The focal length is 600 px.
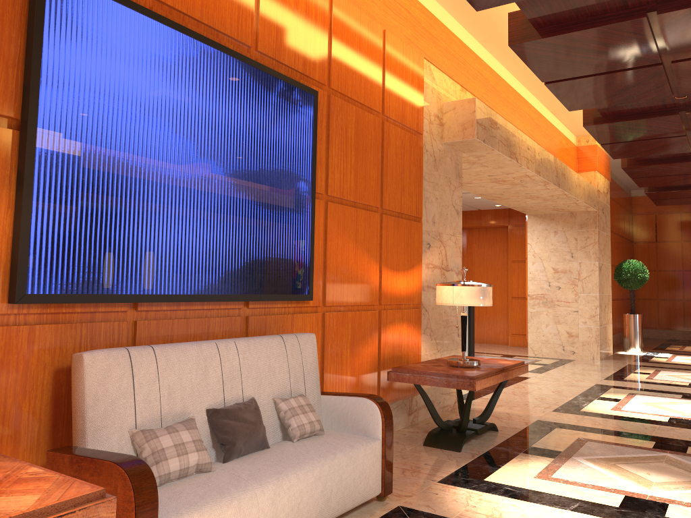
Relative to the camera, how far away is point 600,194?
37.3 ft

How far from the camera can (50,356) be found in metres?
2.55

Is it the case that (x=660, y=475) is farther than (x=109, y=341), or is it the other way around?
(x=660, y=475)

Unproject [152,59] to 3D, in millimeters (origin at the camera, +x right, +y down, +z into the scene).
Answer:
(-966, -880, 2987)

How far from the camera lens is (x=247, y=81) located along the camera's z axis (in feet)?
11.7

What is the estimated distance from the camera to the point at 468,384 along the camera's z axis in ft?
14.1

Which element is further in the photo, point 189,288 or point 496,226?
point 496,226

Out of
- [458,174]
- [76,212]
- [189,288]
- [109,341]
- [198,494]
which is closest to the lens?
[198,494]

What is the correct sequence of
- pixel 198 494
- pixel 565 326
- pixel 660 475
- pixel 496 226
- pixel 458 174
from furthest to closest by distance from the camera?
pixel 496 226 > pixel 565 326 > pixel 458 174 > pixel 660 475 > pixel 198 494

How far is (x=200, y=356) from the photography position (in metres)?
2.91

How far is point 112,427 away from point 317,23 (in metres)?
3.04

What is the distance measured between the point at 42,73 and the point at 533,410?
5.47 metres

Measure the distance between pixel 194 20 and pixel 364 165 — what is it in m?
1.87

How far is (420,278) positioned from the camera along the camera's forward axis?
218 inches

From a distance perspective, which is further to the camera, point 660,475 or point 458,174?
point 458,174

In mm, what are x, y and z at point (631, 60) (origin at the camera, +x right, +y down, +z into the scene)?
(2538, -1549, 5297)

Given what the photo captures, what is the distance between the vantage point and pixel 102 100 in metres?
2.75

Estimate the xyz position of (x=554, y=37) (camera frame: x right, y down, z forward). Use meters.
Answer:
(1.70, -1.61, 4.85)

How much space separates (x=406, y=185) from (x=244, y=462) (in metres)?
3.16

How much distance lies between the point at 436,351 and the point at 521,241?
311 inches

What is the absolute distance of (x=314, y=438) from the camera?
3.24m

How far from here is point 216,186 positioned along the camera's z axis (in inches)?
131

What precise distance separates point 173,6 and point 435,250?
141 inches
